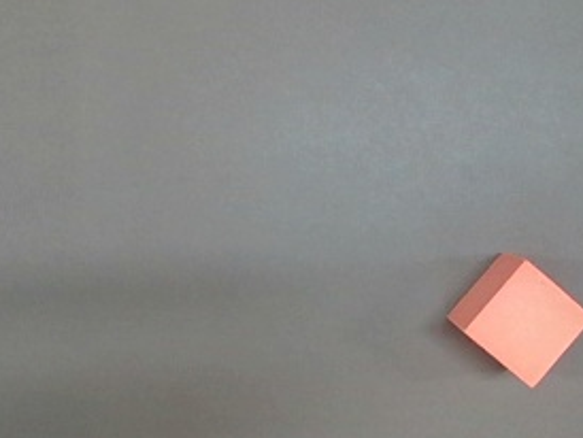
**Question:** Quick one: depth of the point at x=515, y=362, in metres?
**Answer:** 0.524

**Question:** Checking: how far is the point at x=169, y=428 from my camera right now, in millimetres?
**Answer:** 586

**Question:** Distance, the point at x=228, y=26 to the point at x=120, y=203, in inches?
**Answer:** 5.7

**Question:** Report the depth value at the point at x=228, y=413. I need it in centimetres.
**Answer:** 58.5

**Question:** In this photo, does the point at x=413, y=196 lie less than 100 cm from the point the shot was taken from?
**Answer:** yep

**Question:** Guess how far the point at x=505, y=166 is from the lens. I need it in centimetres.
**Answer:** 57.9

